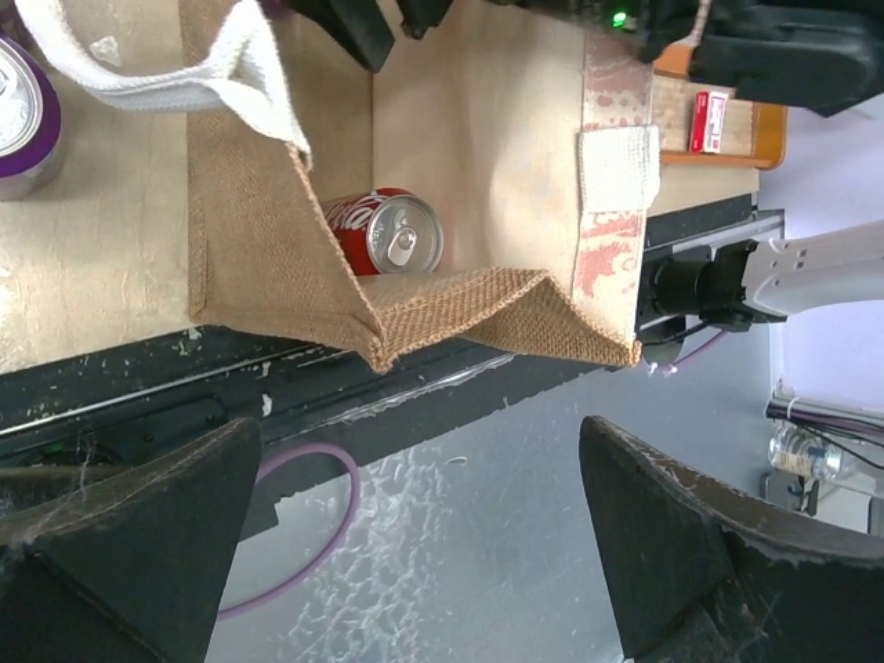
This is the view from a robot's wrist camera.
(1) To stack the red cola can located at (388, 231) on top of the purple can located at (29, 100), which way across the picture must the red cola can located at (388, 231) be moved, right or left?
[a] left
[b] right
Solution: a
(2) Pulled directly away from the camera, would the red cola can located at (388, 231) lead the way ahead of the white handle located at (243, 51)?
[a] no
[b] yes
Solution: b
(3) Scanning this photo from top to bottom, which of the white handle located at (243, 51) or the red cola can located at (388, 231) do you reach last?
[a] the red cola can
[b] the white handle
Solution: a
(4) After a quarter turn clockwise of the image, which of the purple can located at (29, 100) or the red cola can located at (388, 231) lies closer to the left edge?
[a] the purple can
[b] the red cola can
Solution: b
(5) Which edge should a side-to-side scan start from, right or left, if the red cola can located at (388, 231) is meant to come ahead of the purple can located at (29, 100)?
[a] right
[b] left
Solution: a
